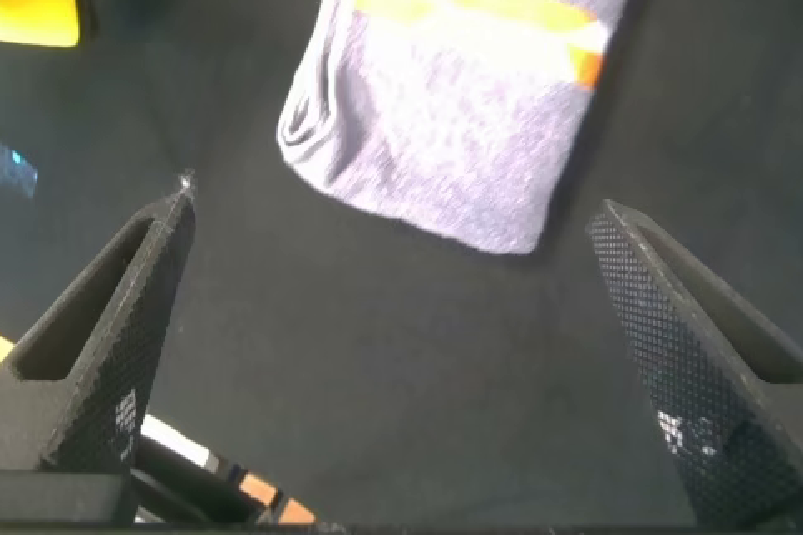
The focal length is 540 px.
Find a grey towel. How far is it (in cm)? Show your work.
Position in the image: (441, 93)
Edges: (322, 10), (588, 100)
Apparent size = sqrt((588 - 322)^2 + (100 - 10)^2) = 281 px
Physical size: about 15.4 cm
Distance from the camera = focal length * physical size / apparent size = 540 * 15.4 / 281 = 29.6 cm
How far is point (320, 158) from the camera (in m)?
0.310
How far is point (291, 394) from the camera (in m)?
0.398
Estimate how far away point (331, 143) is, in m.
0.303
